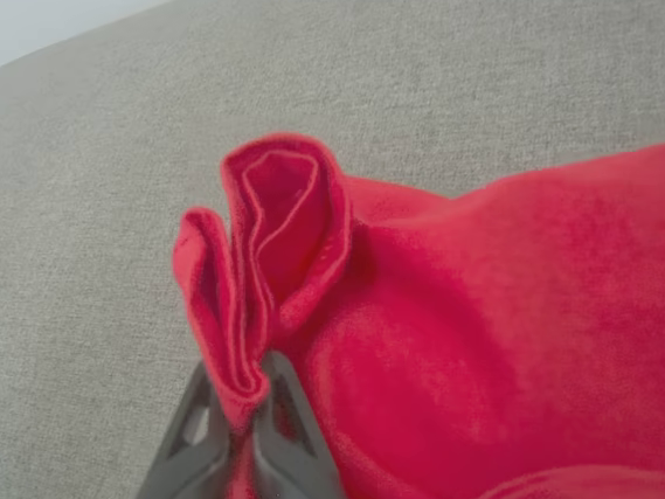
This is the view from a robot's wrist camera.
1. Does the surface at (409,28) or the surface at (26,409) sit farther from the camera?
the surface at (409,28)
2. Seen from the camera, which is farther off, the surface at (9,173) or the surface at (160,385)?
the surface at (9,173)
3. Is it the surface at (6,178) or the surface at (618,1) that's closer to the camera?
the surface at (618,1)
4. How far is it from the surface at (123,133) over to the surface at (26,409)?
16.9 cm
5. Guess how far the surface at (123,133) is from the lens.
33.7 cm
